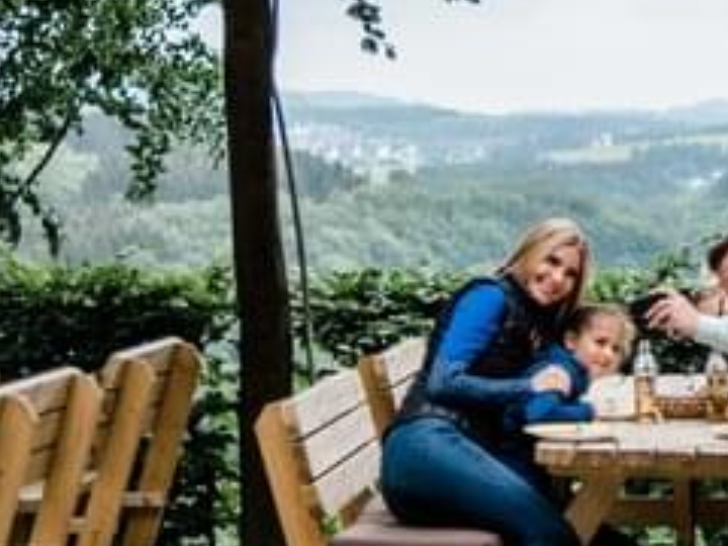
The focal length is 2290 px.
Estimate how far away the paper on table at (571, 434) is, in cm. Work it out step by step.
Opposite edges: (527, 433), (614, 433)
Actual size ≈ 24.4 cm
Size in the image = 614 − 527 = 87 px
Depth = focal length × actual size / size in the image = 2290 × 24.4 / 87 = 642.3 cm
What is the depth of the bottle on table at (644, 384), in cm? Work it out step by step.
Opposite edges: (644, 338), (647, 420)
Actual size ≈ 25.0 cm
Size in the image = √((647 − 644)² + (420 − 338)²) = 82 px
Depth = focal length × actual size / size in the image = 2290 × 25.0 / 82 = 698.2 cm
